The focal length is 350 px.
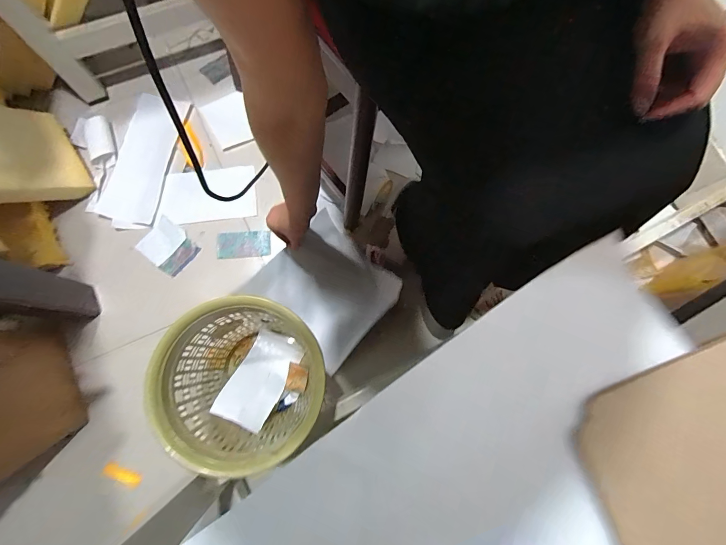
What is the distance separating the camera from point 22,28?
0.719m

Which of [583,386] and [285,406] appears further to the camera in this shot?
[285,406]

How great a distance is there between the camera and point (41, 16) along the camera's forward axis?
75.0 cm

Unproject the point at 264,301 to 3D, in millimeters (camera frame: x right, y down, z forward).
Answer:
(-157, 46, 561)

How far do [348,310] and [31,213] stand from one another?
72.3 cm

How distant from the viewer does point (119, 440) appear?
750mm

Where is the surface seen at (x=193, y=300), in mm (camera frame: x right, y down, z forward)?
(-390, 64, 804)

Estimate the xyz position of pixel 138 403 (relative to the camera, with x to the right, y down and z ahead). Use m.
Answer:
(-0.487, 0.283, 0.761)

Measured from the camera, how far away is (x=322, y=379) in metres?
0.550

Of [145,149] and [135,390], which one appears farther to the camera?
[145,149]

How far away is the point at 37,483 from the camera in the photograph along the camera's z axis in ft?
2.319

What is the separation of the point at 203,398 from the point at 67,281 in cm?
46.4

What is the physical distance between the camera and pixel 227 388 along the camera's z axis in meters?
0.685

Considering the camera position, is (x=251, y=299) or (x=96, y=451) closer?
(x=251, y=299)

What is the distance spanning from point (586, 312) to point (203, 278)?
82.2 centimetres

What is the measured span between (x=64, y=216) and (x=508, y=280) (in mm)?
968

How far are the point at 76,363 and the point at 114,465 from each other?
22.9 cm

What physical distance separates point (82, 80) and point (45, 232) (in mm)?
384

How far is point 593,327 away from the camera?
0.130 m

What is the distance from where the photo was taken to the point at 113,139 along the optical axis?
0.871 metres

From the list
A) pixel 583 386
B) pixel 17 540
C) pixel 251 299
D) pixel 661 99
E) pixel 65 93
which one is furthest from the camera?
pixel 65 93

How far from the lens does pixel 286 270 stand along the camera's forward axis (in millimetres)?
733

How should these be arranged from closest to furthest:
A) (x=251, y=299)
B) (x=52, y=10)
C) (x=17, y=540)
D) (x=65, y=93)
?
1. (x=251, y=299)
2. (x=17, y=540)
3. (x=52, y=10)
4. (x=65, y=93)
